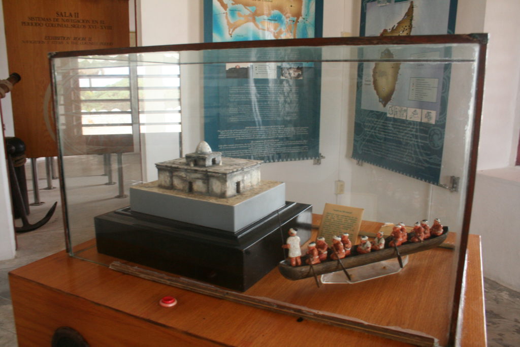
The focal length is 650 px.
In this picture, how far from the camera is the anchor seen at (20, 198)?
approximately 11.3 feet

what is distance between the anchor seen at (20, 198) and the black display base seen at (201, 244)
approximately 7.1 feet

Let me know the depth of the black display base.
approximately 5.3 feet

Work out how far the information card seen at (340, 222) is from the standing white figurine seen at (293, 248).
approximately 0.6 feet

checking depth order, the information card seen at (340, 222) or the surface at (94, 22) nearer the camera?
the information card seen at (340, 222)

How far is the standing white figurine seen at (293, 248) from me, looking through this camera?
approximately 5.1 feet

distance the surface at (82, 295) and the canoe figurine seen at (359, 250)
approximately 2.3 feet

